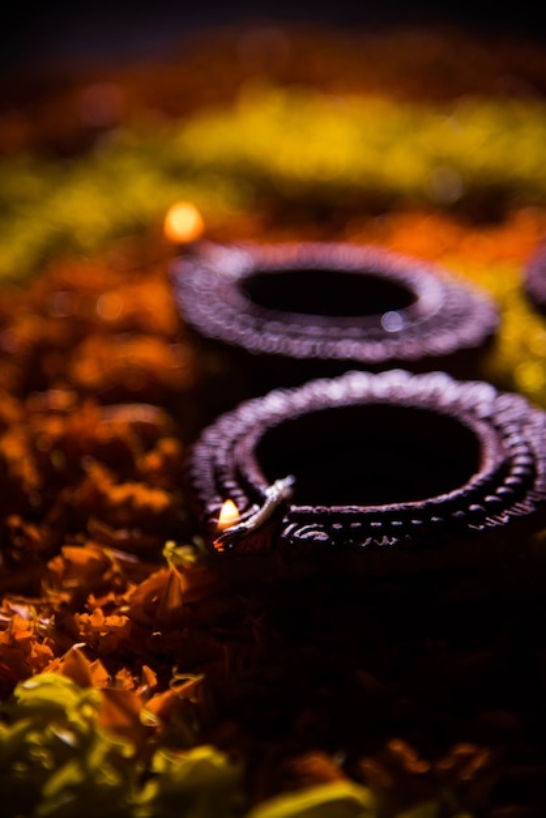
Question: Guess how far point (120, 333) is from the lens. Give it in centimetres.
Answer: 43.0 cm

Question: Distance of the wick at (257, 514) relative to the lamp flame at (226, 520), in centimetres?
Answer: 0.8 cm

Question: How far away does the wick at (257, 514) sit from the point where this was shot, in centimetres?
Answer: 28.3 cm

Question: Give me the depth of the lamp flame at (226, 520). Give it in centimetres.
Answer: 28.7 cm

